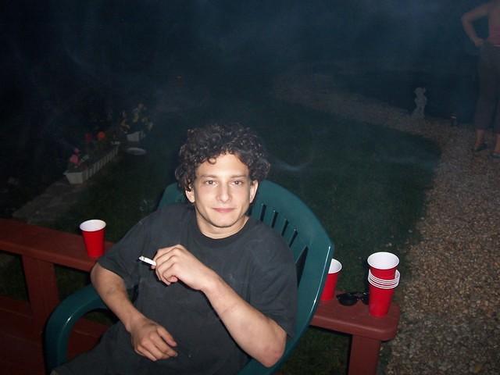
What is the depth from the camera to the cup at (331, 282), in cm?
180.2
